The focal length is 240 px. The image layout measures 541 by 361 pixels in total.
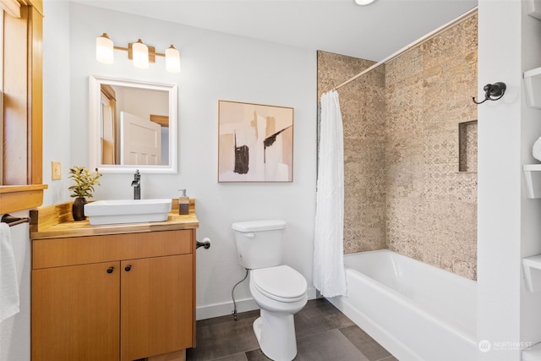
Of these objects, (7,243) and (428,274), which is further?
(428,274)

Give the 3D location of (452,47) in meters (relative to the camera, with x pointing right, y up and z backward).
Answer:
(1.50, 1.09, -1.98)

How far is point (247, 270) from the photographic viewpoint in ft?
6.84

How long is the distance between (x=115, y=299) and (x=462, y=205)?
252 centimetres

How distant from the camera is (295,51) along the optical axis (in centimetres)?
227

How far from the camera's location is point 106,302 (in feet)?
4.41

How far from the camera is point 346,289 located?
2.09m

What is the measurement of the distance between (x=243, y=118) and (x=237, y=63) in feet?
1.57

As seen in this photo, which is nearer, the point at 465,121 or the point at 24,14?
the point at 24,14

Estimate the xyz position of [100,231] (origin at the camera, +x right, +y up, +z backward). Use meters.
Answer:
(-0.94, -0.28, -1.33)

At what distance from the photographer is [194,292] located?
1.51 m

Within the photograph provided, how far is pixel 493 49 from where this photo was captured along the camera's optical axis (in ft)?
3.32

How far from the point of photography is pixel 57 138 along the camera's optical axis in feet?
4.96

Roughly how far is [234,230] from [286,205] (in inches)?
21.9

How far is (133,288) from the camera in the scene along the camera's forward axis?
54.8 inches

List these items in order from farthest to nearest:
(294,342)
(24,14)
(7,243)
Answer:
(294,342) → (24,14) → (7,243)

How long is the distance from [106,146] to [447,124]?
2721 mm

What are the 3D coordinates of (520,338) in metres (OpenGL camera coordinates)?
(0.96, -0.61, -0.92)

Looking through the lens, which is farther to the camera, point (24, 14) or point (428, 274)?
point (428, 274)

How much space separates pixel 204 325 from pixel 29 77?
77.1 inches

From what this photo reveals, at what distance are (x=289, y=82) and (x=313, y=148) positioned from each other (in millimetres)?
660

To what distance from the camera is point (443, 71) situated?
2053mm

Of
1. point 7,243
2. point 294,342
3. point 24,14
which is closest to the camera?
point 7,243
